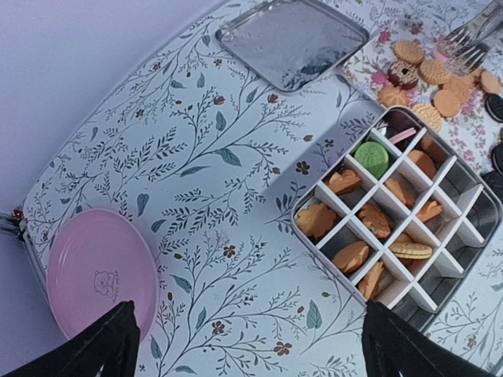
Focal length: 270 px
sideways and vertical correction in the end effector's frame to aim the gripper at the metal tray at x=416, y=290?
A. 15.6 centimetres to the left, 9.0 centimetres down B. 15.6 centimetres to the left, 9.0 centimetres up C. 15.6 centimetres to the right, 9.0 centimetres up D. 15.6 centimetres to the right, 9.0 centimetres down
D

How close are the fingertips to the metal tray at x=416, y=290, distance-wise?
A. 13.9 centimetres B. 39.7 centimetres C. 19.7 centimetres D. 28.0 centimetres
C

